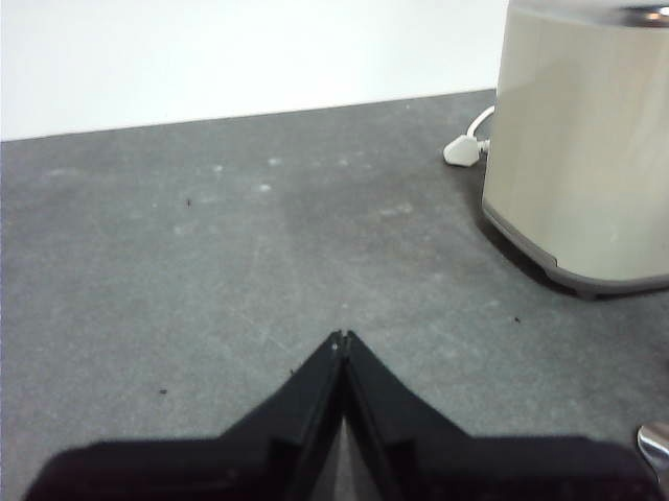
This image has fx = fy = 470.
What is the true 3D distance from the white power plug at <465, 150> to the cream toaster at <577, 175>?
About 23.6cm apart.

